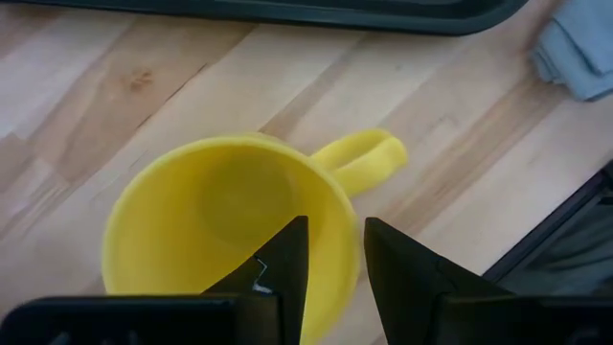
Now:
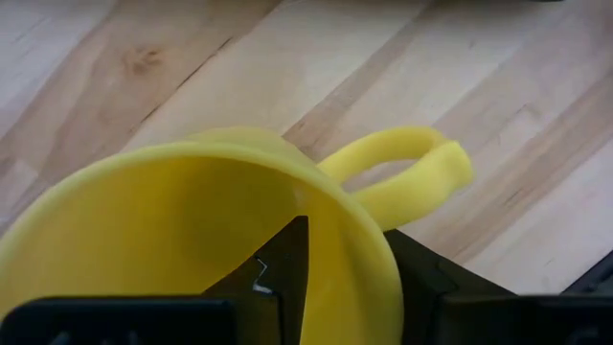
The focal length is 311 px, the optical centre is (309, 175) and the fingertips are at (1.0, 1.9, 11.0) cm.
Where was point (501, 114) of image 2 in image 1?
[426, 121]
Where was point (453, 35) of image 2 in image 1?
[383, 61]
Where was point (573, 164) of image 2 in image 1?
[489, 162]
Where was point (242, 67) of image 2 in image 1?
[217, 85]
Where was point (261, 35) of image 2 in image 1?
[232, 61]
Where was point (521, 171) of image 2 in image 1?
[446, 167]
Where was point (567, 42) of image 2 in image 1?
[475, 67]
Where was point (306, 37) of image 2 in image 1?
[267, 62]
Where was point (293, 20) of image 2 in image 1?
[256, 49]
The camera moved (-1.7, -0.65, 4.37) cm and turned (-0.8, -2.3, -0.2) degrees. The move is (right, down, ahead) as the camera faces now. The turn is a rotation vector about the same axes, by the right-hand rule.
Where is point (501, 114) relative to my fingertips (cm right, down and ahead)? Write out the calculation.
In image 1: (426, 121)
Lens distortion: small
With the camera's turn undone = (426, 121) rotated by (0.8, 2.3, 0.2) degrees = (441, 116)
Parallax in x = 441 - 501 = -60 px
Pixels from centre = 441 - 309 = 132 px
Depth = (focal length * move right - pixels from centre * move ahead) / parallax = (311 * (-1.7) - 132 * 4.37) / (-60) = (-528.7 - 576.84) / (-60) = -1105.54 / (-60) = 18.4 cm
Right of the camera = (x - centre x) * depth / focal length = (501 - 309) * 18.4 / 311 = 11.4 cm
Down from the camera = (y - centre y) * depth / focal length = (114 - 175) * 18.4 / 311 = -3.6 cm
From the fingertips = (right, down, depth) - fingertips = (11.4, -3.6, 18.4) - (1.0, 1.9, 11.0) = (10.4, -5.5, 7.4) cm
Is that point where the fingertips would close? no
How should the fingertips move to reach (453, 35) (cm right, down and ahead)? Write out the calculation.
In image 1: (383, 61)
Lens distortion: small
With the camera's turn undone = (383, 61) rotated by (0.8, 2.3, 0.2) degrees = (397, 55)
Parallax in x = 397 - 453 = -56 px
Pixels from centre = 397 - 309 = 88 px
Depth = (focal length * move right - pixels from centre * move ahead) / parallax = (311 * (-1.7) - 88 * 4.37) / (-56) = (-528.7 - 384.56) / (-56) = -913.26 / (-56) = 16.3 cm
Right of the camera = (x - centre x) * depth / focal length = (453 - 309) * 16.3 / 311 = 7.5 cm
Down from the camera = (y - centre y) * depth / focal length = (35 - 175) * 16.3 / 311 = -7.3 cm
From the fingertips = (right, down, depth) - fingertips = (7.5, -7.3, 16.3) - (1.0, 1.9, 11.0) = (6.5, -9.2, 5.3) cm
Is that point where the fingertips would close? no
